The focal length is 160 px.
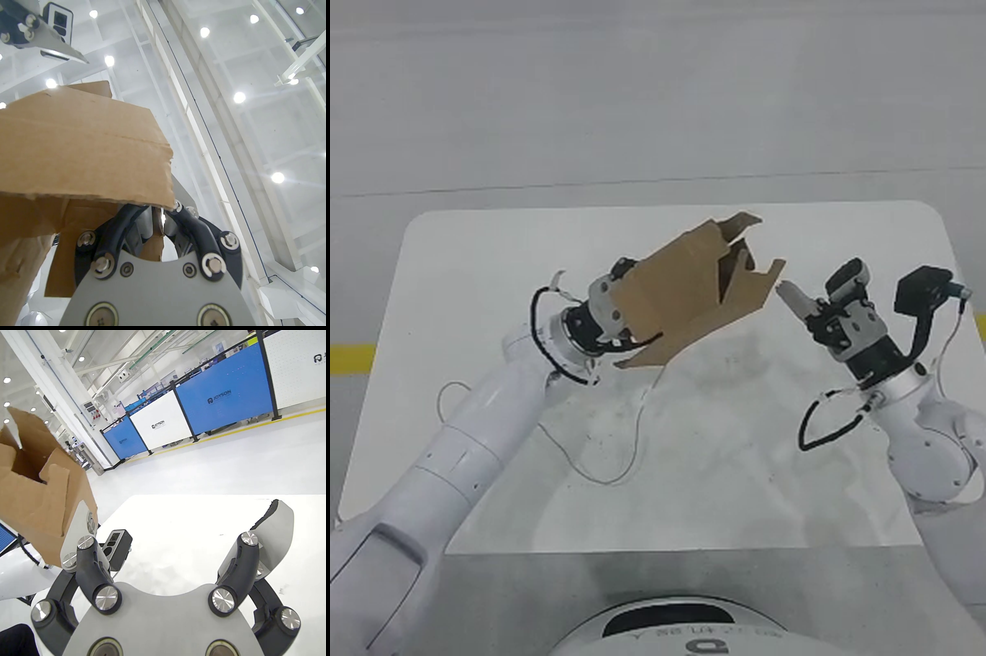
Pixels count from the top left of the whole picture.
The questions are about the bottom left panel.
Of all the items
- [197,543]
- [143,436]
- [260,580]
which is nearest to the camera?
[260,580]

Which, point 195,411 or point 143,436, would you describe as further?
point 143,436

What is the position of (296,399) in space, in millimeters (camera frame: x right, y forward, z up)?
(1776, 1859, 1251)

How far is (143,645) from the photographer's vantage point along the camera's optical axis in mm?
46

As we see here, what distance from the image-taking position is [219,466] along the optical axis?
1.969 m

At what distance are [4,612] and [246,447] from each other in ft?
11.684

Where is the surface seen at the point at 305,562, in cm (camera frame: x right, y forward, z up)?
(24.1, 23.9, -11.9)

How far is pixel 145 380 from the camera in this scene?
4479 millimetres

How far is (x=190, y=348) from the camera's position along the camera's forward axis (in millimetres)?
3566

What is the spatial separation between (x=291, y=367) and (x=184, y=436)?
1957 mm

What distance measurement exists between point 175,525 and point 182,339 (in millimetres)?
5055

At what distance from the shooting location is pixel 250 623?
0.708 ft

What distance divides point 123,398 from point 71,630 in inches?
239.87

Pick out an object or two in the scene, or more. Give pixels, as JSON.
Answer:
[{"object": "carton", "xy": [33, 500]}]

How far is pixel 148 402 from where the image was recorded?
10.354 feet

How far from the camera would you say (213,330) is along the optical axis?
3230 millimetres

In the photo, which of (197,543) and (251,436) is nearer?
(197,543)

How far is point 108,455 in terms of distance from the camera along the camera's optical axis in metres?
4.165
